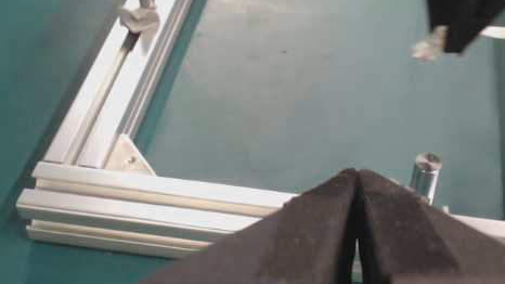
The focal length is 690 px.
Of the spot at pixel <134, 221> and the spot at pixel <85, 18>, the spot at pixel <134, 221> is higher.
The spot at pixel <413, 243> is 23.9 cm above the table.
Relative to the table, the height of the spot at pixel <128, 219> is 2.7 cm.
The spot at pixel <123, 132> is 1.7 cm above the table.
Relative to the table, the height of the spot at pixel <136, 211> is 2.6 cm.
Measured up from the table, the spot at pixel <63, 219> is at 2.0 cm.
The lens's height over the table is 30.6 cm.
